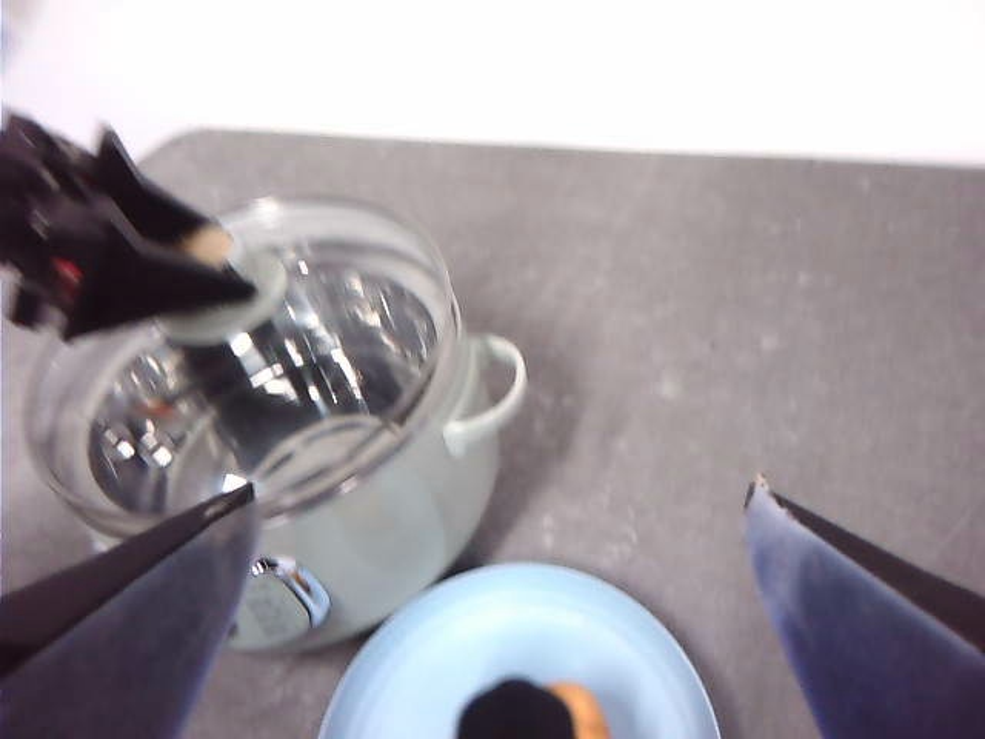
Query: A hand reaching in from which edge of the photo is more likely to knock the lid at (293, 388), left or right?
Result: left
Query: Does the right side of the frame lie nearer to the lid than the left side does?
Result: no
